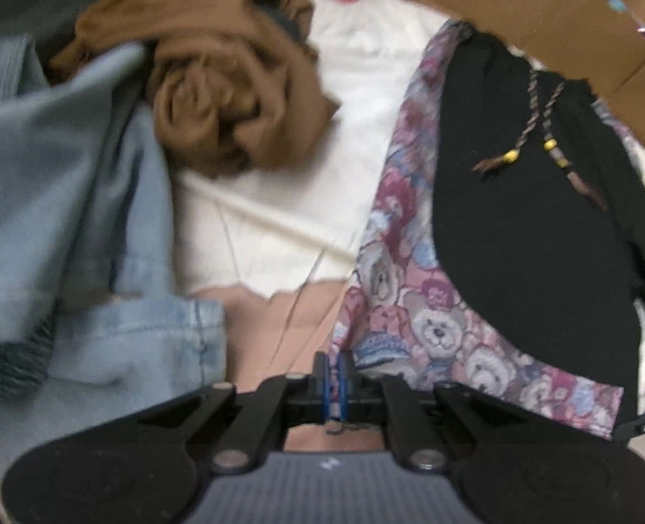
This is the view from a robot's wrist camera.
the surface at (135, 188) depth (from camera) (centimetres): 19.2
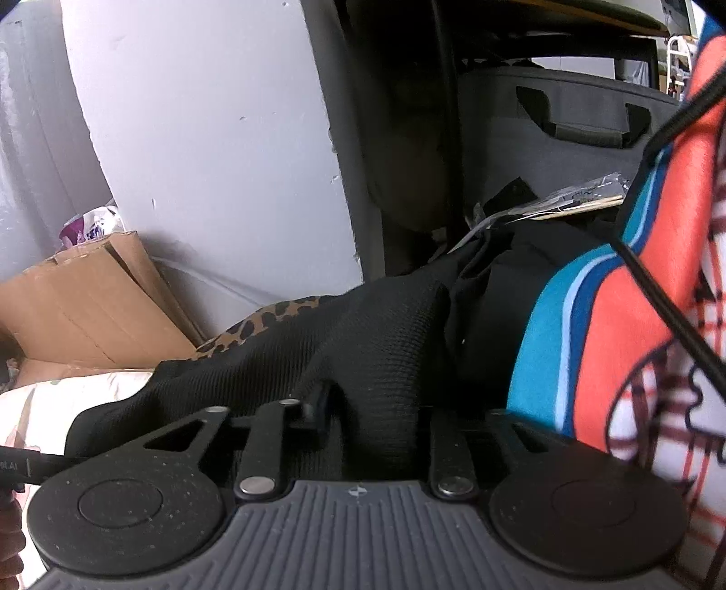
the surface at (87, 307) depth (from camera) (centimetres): 33.1
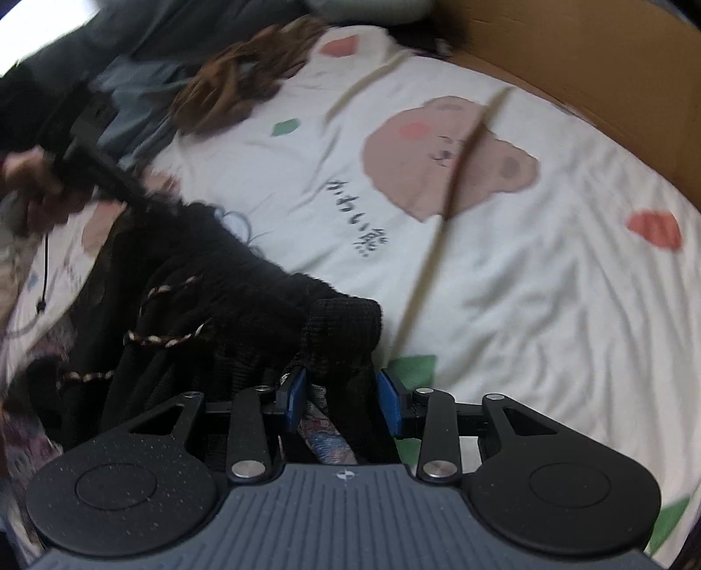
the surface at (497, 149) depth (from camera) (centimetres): 27.8
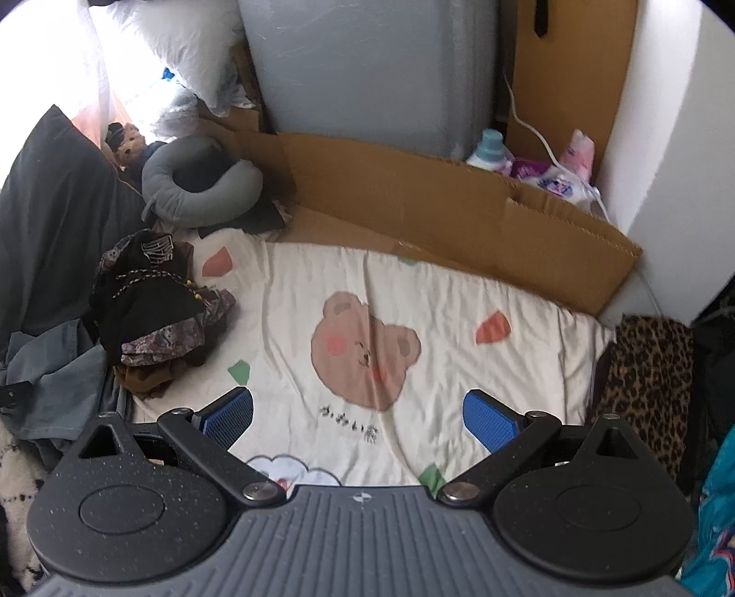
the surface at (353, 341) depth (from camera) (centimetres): 57.2
